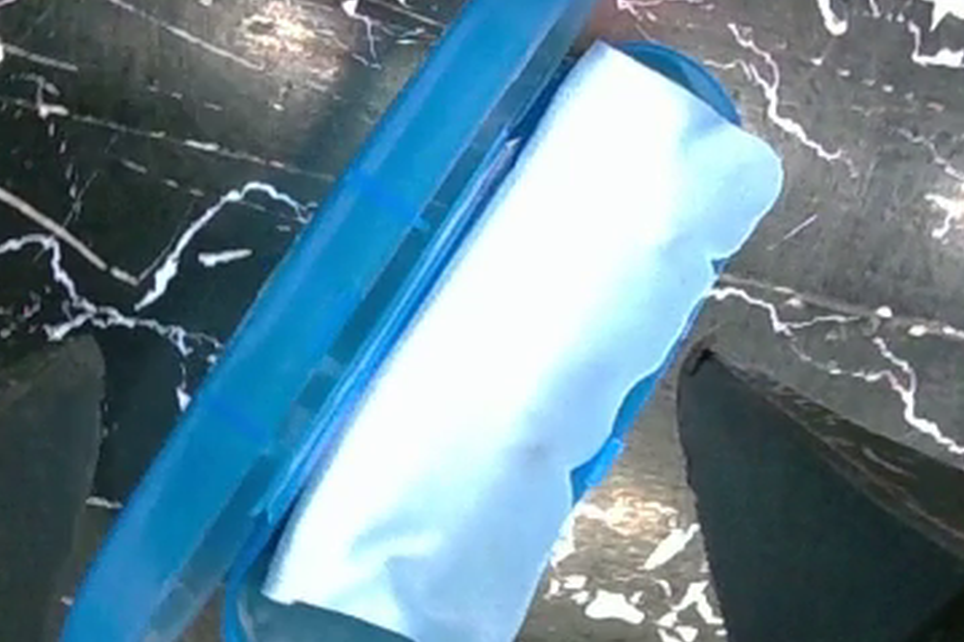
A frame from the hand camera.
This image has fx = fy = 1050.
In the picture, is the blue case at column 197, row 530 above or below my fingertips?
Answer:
Below.
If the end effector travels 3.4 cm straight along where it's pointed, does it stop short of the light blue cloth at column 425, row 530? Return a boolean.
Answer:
False
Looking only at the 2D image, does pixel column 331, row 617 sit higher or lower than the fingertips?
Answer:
Lower.
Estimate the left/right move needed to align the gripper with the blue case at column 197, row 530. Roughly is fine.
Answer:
3 cm to the left.
